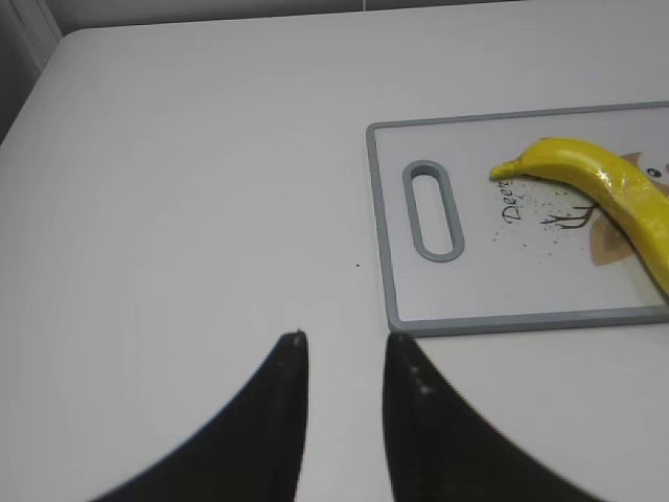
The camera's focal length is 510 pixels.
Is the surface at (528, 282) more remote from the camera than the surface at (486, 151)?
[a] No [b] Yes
a
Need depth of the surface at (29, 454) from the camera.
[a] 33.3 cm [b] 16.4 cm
a
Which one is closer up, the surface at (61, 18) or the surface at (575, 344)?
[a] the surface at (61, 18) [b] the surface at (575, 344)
b
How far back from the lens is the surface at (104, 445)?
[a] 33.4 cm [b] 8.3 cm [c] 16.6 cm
a
